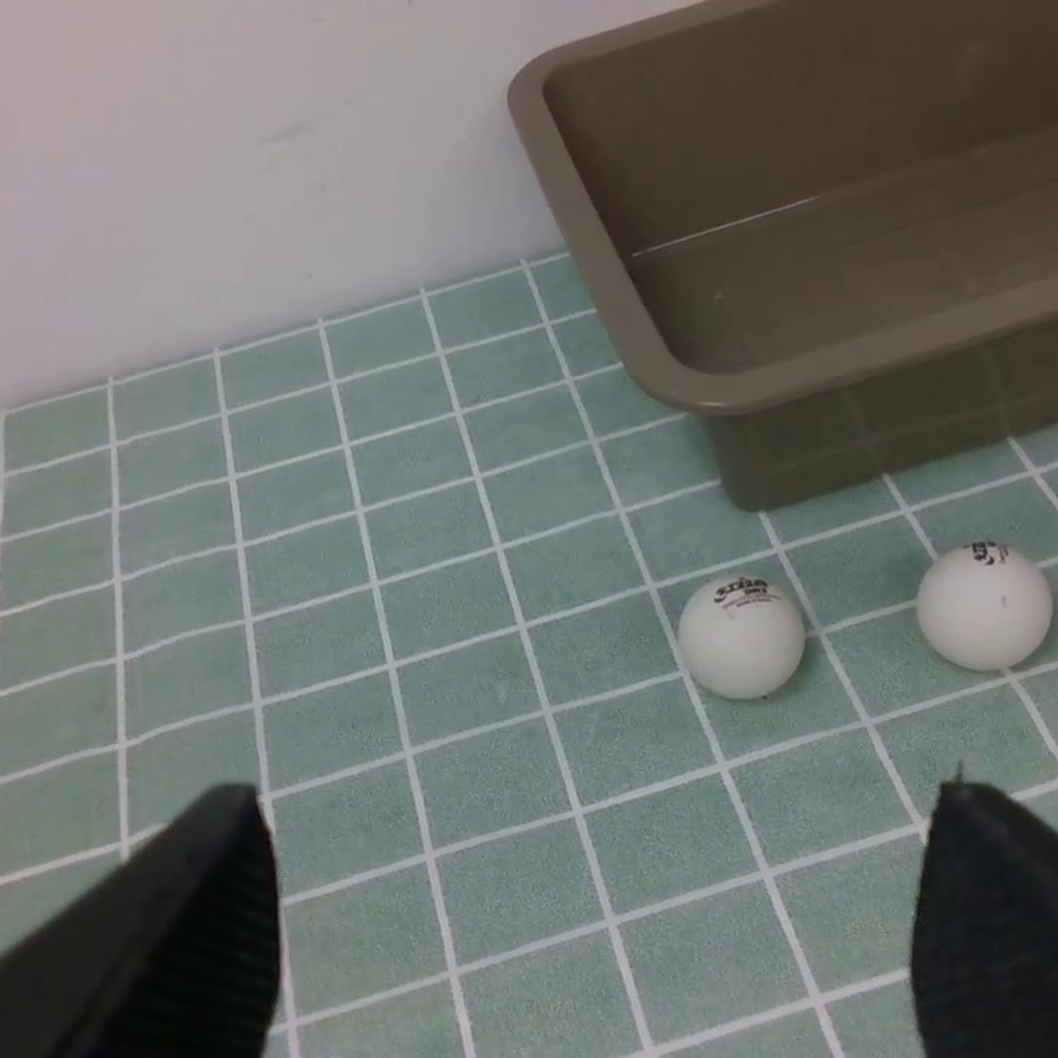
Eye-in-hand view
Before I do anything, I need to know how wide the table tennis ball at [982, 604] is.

3.9cm.

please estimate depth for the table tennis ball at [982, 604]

40.2cm.

